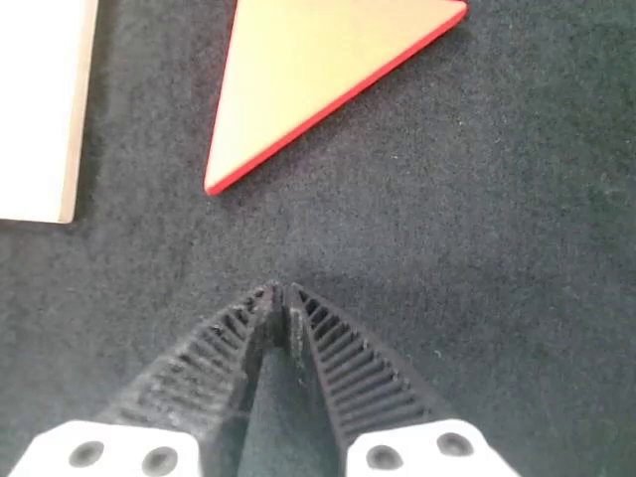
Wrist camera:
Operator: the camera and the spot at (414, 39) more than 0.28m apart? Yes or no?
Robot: no
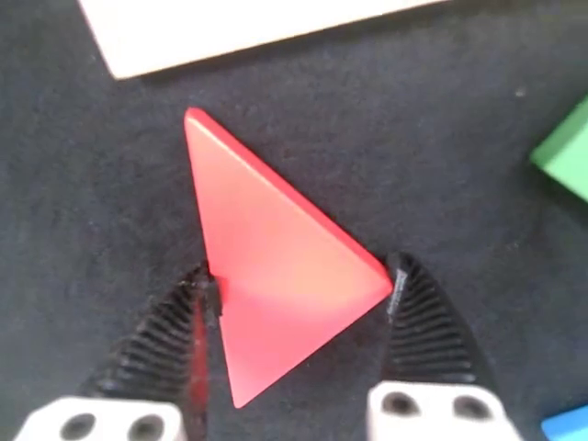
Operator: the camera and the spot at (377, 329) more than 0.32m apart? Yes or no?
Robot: no
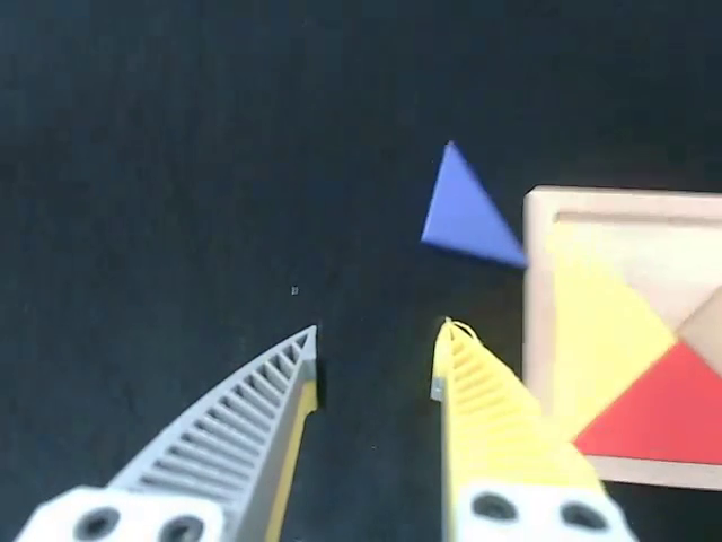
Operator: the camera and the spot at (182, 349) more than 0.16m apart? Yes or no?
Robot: yes
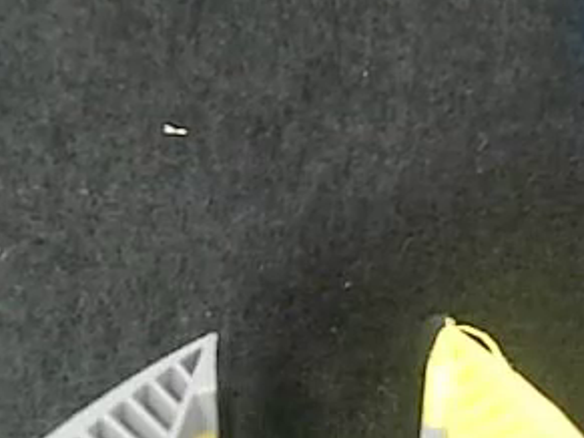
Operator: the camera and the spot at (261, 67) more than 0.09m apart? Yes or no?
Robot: yes
